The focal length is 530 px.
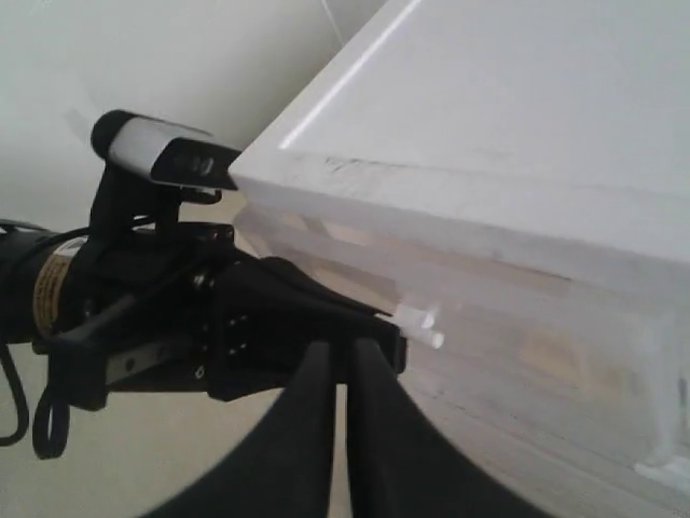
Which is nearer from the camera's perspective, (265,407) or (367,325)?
(367,325)

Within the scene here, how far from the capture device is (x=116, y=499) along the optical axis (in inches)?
17.64

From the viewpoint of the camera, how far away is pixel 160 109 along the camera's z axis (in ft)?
2.247

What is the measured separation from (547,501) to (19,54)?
2.106 feet

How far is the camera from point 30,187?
0.630 m

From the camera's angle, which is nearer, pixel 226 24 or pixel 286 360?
pixel 286 360

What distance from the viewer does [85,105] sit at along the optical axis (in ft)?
2.072

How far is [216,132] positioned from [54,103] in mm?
202

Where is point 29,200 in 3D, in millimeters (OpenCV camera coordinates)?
(-372, -45, 636)

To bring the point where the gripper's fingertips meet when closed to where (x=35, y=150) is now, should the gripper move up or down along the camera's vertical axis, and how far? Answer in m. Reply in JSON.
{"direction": "up", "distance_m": 0.132}

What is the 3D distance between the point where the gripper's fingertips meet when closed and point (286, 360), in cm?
10.3

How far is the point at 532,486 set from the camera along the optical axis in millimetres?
314

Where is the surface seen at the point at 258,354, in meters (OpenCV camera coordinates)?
(-0.036, 0.049, 0.224)

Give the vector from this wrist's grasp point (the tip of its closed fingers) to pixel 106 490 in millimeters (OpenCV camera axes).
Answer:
(-203, 184, 339)

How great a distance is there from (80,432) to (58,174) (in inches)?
11.94

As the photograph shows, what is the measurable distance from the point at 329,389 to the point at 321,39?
77.4 centimetres

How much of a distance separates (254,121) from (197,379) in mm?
596

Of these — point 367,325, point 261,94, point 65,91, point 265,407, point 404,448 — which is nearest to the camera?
point 404,448

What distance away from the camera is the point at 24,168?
0.618 meters

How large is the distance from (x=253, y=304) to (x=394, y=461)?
154 millimetres

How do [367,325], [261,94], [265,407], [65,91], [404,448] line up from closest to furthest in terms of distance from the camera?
[404,448], [367,325], [265,407], [65,91], [261,94]

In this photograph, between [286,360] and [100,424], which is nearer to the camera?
[286,360]

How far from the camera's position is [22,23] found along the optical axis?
0.574 metres

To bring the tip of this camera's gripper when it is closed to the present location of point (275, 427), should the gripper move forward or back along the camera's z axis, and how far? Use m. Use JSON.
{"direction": "back", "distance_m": 0.040}

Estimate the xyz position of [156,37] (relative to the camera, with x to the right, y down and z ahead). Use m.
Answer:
(-0.228, -0.245, 0.654)

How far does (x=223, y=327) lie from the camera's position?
227mm

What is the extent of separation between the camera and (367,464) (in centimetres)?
7.4
